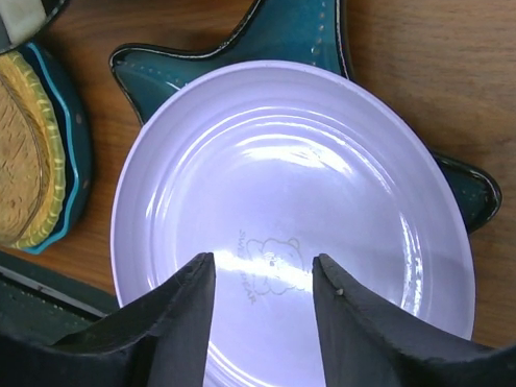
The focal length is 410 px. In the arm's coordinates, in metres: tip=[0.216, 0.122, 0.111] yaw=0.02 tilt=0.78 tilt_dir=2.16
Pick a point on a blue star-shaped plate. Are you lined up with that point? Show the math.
Blue star-shaped plate: at (293, 21)
Spot straight below the gripper: (322, 220)
Error right in the image: about -0.018 m
Error up in the image: about 0.093 m
Image right, in the arm's axes = (cos(yaw), sin(yaw)) = (cos(0.02), sin(0.02)) = (1.000, 0.020)
Image up, in the arm's axes = (-sin(yaw), cos(yaw)) = (-0.020, 1.000)
Move = error right * image right + error up * image up = -0.018 * (1.000, 0.020) + 0.093 * (-0.020, 1.000) = (-0.020, 0.093) m
Goal = tip + move = (0.216, 0.122) + (-0.020, 0.093) = (0.196, 0.215) m
Length of the move = sqrt((-0.020)^2 + 0.093^2) = 0.095 m
Lined up (within 0.02 m)? 0.095 >= 0.02, so no
